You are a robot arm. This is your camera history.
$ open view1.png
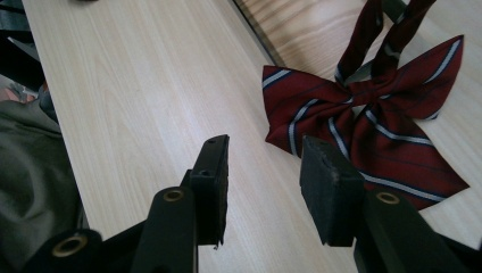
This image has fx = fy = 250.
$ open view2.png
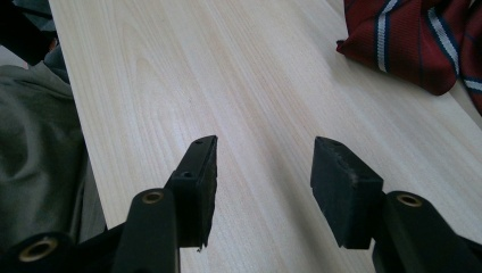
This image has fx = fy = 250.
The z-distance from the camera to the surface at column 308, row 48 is 0.169 meters.
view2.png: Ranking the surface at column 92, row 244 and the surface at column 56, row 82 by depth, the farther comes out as the surface at column 56, row 82.
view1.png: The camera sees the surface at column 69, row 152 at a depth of 0.260 meters.
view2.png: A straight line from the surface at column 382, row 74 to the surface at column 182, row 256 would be 0.170 meters long.
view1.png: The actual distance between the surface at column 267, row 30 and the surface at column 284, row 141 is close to 0.103 meters.
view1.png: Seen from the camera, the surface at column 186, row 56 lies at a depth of 0.242 meters.
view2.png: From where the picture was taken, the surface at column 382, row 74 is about 0.153 meters away.
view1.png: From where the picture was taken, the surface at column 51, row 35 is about 0.294 meters away.
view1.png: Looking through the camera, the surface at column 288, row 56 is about 0.209 meters away.
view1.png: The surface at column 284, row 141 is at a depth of 0.182 meters.
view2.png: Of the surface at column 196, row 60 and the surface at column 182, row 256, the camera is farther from the surface at column 196, row 60.
